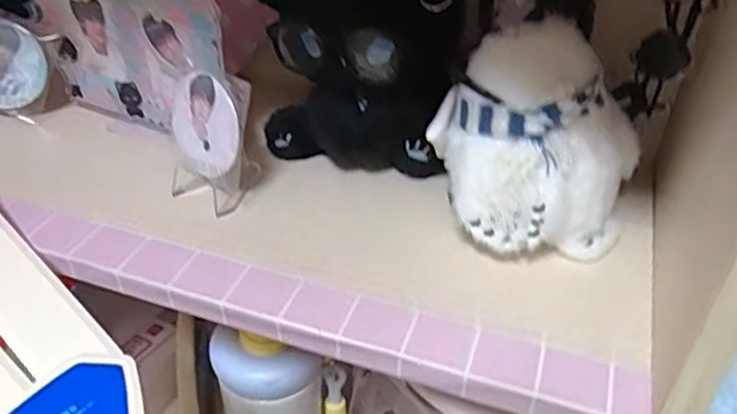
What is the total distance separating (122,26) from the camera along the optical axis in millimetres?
394

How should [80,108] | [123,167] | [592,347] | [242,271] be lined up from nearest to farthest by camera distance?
[592,347]
[242,271]
[123,167]
[80,108]

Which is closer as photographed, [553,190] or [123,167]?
[553,190]

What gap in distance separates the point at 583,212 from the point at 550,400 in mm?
98

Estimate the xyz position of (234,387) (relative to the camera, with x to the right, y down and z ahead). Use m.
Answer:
(-0.094, 0.127, 0.458)

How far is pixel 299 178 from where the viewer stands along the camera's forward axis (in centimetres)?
40.3

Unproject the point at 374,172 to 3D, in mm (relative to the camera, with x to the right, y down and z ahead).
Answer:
(3, -22, 407)

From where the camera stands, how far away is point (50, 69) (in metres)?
0.430

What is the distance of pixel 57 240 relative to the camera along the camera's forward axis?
34.6 centimetres

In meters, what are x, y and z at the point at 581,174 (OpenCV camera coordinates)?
(0.103, -0.016, 0.314)

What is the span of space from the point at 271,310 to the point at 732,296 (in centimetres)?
19.3

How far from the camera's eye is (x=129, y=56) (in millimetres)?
406

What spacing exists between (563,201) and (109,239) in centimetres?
23.6

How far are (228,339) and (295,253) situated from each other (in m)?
0.155

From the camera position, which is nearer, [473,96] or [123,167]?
[473,96]

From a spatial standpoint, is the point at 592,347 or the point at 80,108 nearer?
the point at 592,347

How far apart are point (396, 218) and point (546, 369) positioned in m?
0.126

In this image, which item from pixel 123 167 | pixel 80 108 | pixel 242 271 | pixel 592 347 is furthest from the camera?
pixel 80 108

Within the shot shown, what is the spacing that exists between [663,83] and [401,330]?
0.645ft

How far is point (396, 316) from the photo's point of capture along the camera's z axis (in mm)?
308

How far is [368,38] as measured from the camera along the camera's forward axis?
13.64 inches

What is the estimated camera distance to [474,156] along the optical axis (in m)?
0.319

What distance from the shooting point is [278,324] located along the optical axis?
306 millimetres
